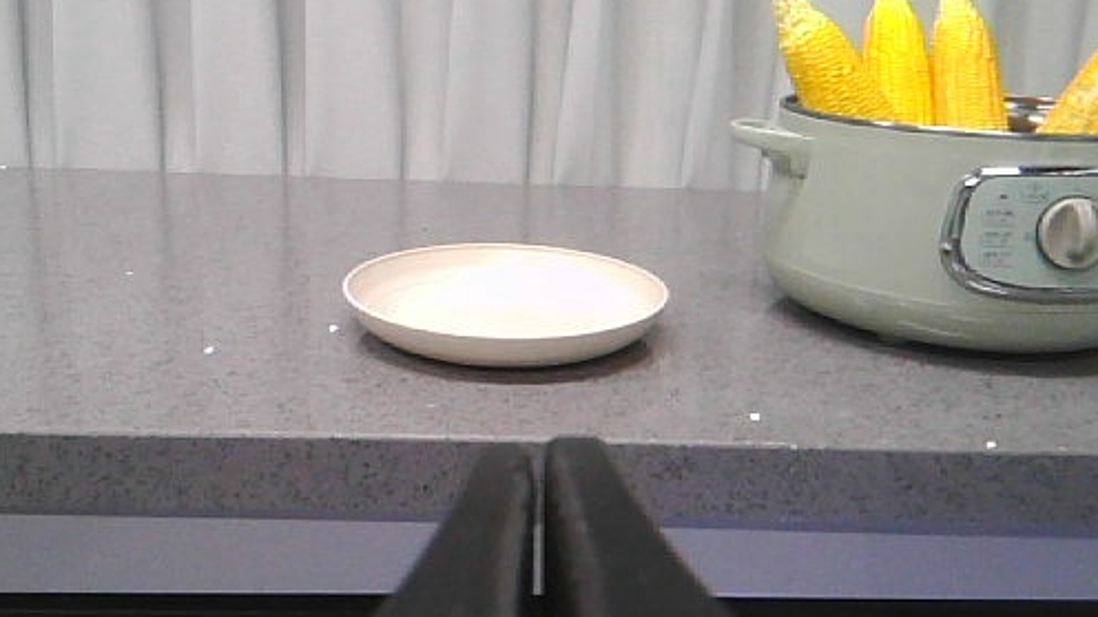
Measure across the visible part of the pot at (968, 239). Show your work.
Actual span ≈ 12.3 cm
Opposite edges: (968, 131), (968, 348)
Apparent span = 348 − 131 = 217 px
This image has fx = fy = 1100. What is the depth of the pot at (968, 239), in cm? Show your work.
Depth = focal length × actual span / apparent span = 1100 × 12.3 / 217 = 62.4 cm
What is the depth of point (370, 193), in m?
1.051
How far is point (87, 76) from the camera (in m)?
1.095
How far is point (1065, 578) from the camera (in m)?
0.549
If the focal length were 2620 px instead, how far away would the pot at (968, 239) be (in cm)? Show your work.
Depth = focal length × actual span / apparent span = 2620 × 12.3 / 217 = 148.5 cm
